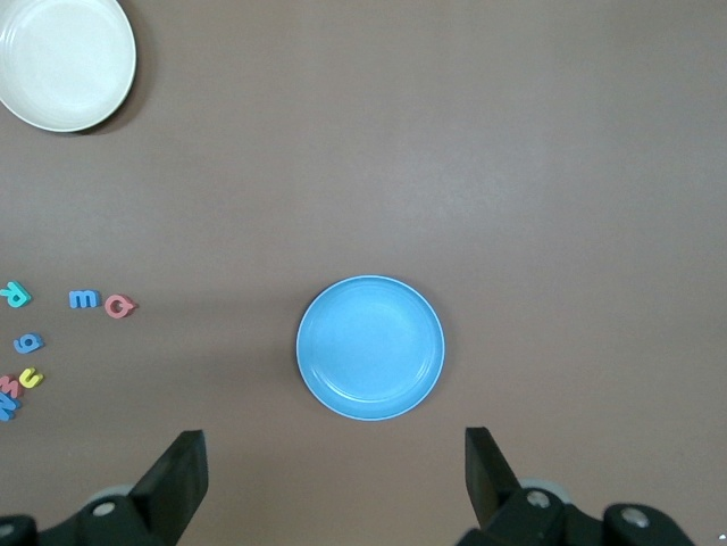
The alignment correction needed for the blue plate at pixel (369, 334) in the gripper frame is 2.0 cm to the right and 7.2 cm down.
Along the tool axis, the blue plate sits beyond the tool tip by 43.1 cm.
